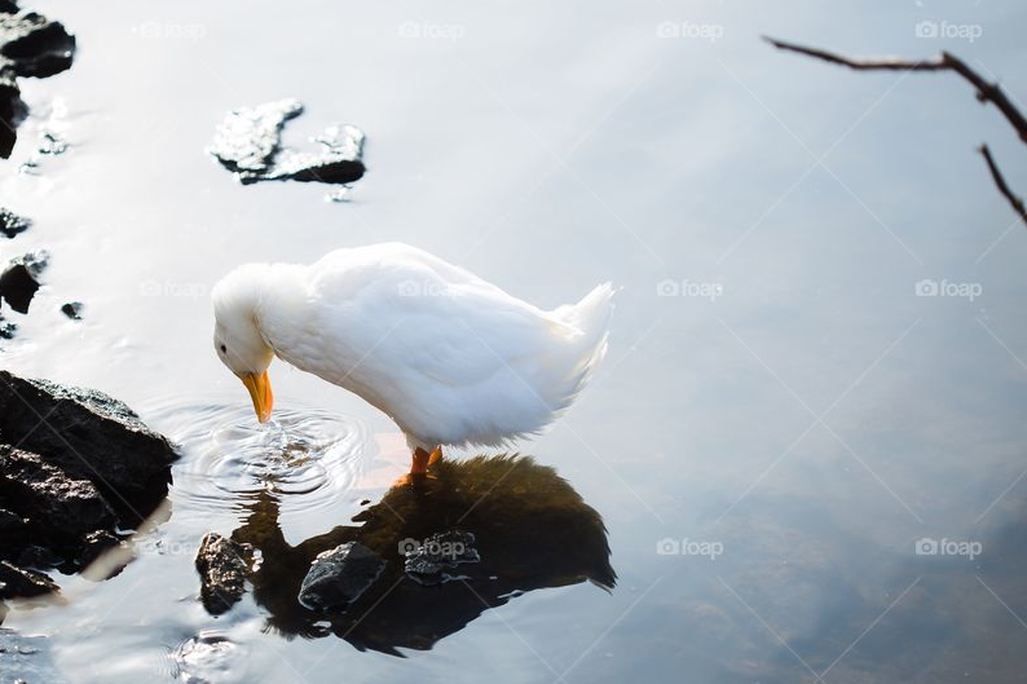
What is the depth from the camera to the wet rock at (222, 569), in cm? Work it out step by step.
Opposite edges: (212, 532), (225, 612)
Physical span parallel to the image plane: about 38.9 cm
Apparent span = sqrt((225 - 212)^2 + (612 - 532)^2) = 81 px
Focal length: about 1320 px
Depth = focal length * physical span / apparent span = 1320 * 38.9 / 81 = 633.9 cm
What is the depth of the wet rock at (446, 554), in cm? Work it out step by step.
Opposite edges: (403, 567), (479, 552)
Physical span parallel to the image plane: about 37.9 cm
Apparent span = sqrt((479 - 403)^2 + (567 - 552)^2) = 77 px
Depth = focal length * physical span / apparent span = 1320 * 37.9 / 77 = 649.7 cm
